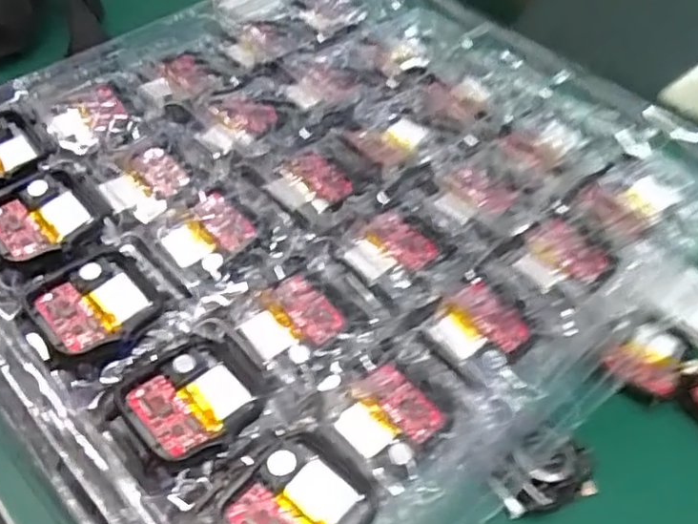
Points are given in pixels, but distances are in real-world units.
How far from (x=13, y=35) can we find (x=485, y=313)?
1.157 ft

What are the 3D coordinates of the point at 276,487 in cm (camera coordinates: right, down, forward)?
(-2.3, 6.9, 19.2)

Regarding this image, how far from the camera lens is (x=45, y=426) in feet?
0.741

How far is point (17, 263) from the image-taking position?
22.7cm

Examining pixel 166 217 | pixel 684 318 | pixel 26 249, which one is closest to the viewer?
pixel 26 249

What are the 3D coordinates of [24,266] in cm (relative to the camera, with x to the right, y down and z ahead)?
(-12.2, 0.2, 22.7)

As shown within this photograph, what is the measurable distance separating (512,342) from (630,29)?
1.279 m

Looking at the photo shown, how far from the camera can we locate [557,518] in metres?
0.272

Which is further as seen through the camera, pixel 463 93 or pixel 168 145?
pixel 463 93

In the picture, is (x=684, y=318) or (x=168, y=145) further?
(x=684, y=318)

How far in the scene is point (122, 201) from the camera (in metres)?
0.272

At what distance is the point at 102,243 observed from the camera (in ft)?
0.785

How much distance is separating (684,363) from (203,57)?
276mm

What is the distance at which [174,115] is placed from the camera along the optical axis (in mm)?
299

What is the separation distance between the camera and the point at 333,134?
29.6 centimetres

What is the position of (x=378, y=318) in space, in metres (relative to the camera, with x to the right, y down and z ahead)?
(0.010, 0.022, 0.248)

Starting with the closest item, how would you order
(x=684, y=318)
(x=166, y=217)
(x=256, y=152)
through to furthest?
(x=166, y=217)
(x=256, y=152)
(x=684, y=318)

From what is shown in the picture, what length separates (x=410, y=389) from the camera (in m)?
0.238

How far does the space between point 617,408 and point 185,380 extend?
197 mm

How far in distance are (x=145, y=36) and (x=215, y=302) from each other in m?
0.163

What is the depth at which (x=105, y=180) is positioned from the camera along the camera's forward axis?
27.2cm

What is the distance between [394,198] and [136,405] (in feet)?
0.454
